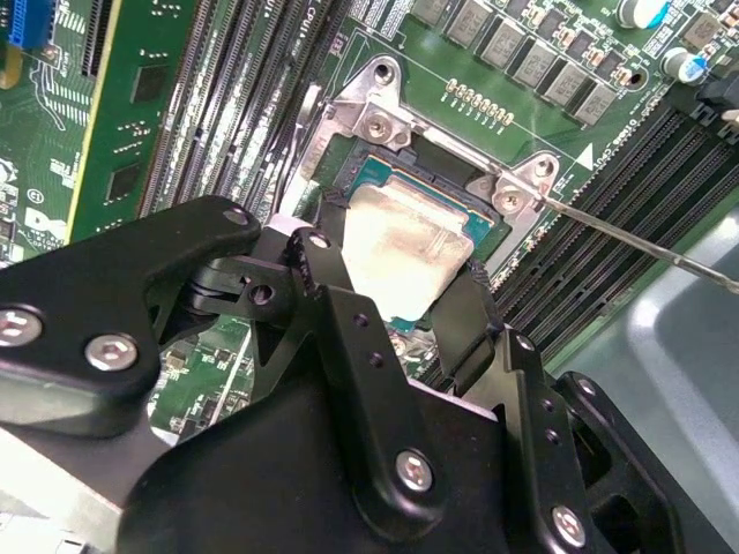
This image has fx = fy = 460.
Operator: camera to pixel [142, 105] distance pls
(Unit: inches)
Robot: 4.5
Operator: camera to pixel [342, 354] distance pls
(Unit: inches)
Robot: 3.0
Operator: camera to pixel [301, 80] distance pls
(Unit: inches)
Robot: 5.0
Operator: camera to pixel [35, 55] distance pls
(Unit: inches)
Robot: 4.9
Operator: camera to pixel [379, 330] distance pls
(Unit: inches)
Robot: 3.4
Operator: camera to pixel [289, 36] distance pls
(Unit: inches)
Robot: 4.7
